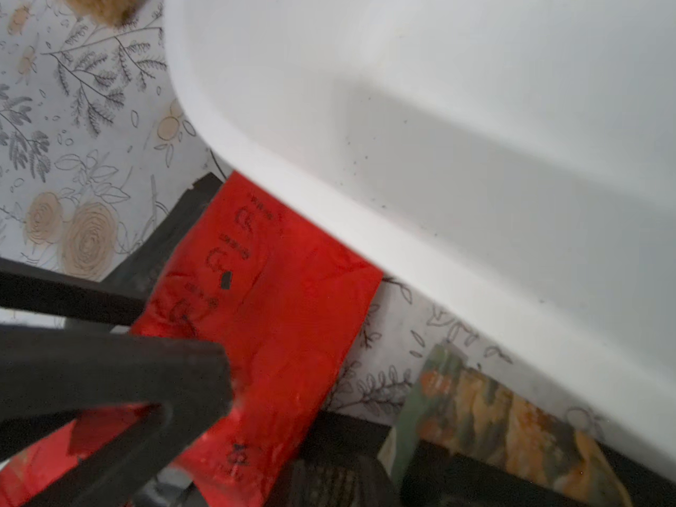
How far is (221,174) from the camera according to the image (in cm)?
15.0

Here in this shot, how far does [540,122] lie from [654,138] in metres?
0.027

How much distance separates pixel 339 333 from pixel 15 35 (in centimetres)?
29.1

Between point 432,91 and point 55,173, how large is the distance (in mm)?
196

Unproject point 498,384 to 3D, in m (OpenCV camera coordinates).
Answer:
(0.045, 0.034, 0.098)

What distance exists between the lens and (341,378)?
115 mm

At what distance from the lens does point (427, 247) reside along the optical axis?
48mm

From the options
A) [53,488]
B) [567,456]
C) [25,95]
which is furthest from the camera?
[25,95]

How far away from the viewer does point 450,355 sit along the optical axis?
0.101m

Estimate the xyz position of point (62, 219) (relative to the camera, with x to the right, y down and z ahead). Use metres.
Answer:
(-0.142, -0.016, 0.181)

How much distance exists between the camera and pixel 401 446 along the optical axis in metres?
0.095

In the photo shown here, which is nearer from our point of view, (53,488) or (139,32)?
(53,488)

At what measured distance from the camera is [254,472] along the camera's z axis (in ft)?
0.284

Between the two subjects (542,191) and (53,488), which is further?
(542,191)

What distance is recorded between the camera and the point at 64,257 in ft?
0.571

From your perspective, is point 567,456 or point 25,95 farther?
point 25,95

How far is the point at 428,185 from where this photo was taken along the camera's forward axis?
0.116 meters

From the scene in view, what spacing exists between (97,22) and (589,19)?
233 millimetres

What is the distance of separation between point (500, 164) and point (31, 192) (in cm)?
23.4

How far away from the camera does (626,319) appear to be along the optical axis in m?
0.091

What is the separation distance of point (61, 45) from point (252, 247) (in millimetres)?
213

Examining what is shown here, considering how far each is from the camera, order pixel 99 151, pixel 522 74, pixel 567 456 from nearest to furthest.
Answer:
1. pixel 567 456
2. pixel 522 74
3. pixel 99 151

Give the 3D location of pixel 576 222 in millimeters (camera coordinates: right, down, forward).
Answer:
(65, -8, 99)
